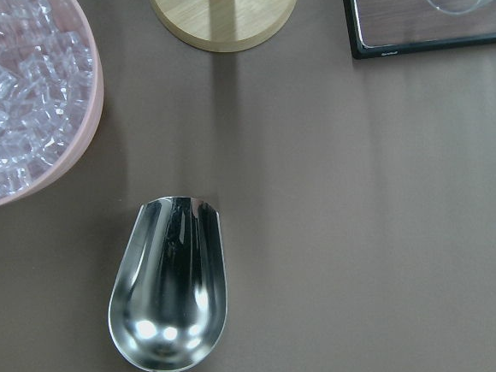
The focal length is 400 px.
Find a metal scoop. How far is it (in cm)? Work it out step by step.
Position in the image: (170, 282)
Edge pixels: (111, 295), (227, 295)
Size in the image = 227 - 111 = 116 px
True size ≈ 9.7 cm
Depth = focal length * true size / size in the image = 400 * 9.7 / 116 = 33.4 cm
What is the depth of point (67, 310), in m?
0.36
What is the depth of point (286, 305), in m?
0.37
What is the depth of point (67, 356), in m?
0.36
